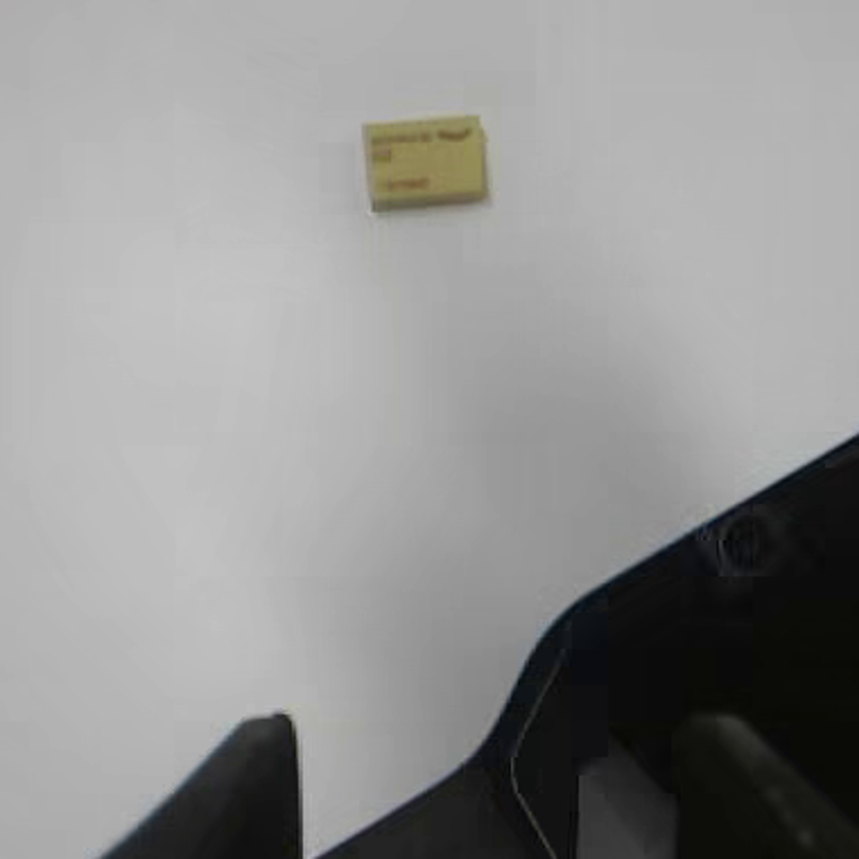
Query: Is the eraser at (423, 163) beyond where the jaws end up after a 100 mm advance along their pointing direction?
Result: yep
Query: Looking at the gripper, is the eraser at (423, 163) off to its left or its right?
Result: left
